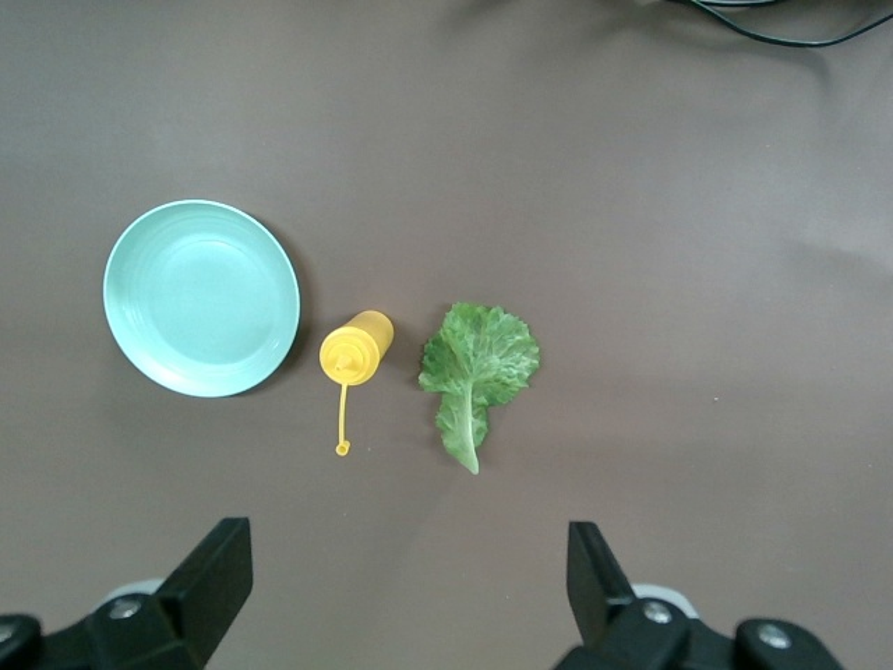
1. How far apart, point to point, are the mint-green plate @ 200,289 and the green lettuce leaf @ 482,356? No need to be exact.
302 millimeters.
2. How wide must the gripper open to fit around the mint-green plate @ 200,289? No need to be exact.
200 millimeters.
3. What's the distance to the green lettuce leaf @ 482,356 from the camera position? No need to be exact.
556 millimeters.
